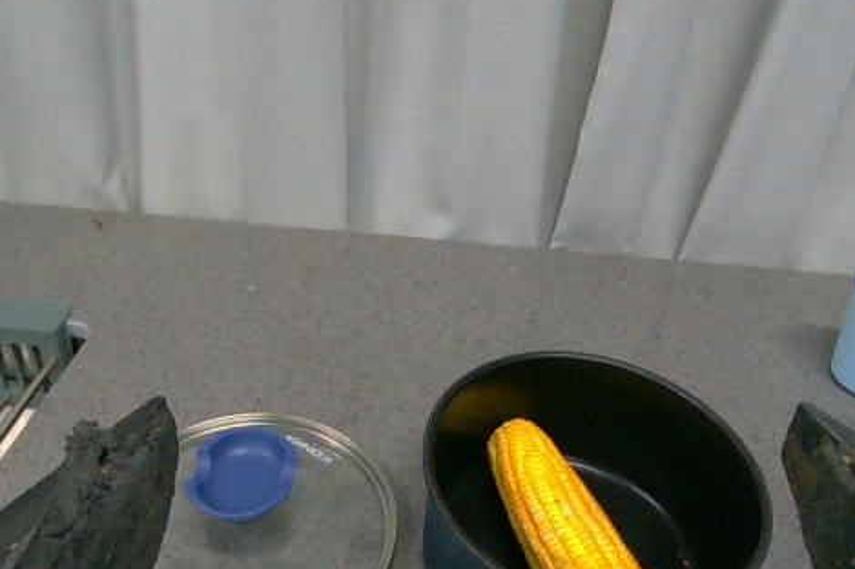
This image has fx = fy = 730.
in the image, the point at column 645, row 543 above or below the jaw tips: below
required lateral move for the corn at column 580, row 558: right
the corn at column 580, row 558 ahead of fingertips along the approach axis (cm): 15
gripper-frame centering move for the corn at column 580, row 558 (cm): right by 7 and down by 21
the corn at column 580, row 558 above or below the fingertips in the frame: below
